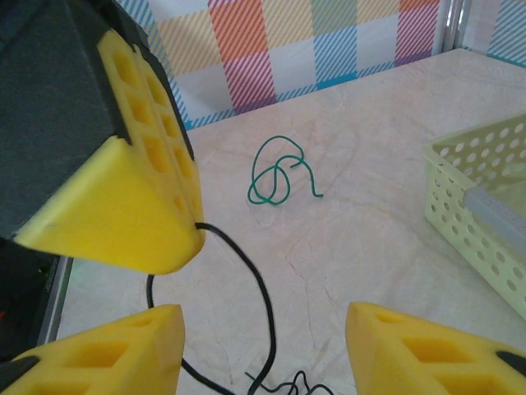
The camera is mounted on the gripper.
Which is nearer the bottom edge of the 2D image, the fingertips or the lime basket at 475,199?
The fingertips.
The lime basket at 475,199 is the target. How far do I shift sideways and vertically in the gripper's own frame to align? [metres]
Right by 0.145 metres, then down by 0.025 metres.
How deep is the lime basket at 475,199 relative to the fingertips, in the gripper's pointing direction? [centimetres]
12.9 centimetres.
